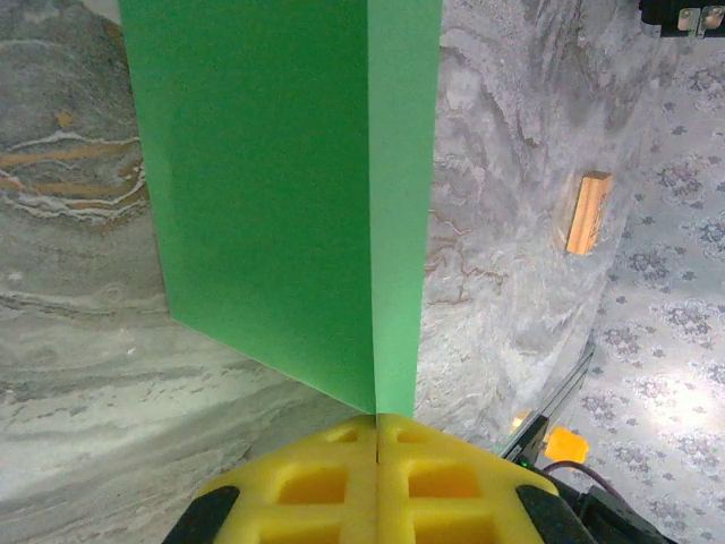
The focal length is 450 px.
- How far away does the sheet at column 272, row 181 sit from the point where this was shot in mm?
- It's about 70 mm away.
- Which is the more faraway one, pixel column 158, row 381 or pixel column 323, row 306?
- Pixel column 158, row 381 is further.
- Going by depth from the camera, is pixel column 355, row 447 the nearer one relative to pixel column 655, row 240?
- yes
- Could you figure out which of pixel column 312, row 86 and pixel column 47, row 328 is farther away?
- My answer is pixel column 47, row 328.
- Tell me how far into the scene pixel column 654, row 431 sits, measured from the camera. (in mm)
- That's 630 mm.
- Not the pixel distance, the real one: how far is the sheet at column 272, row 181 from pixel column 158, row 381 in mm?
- It's about 64 mm.
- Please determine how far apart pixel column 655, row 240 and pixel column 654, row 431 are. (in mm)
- The distance is about 274 mm.
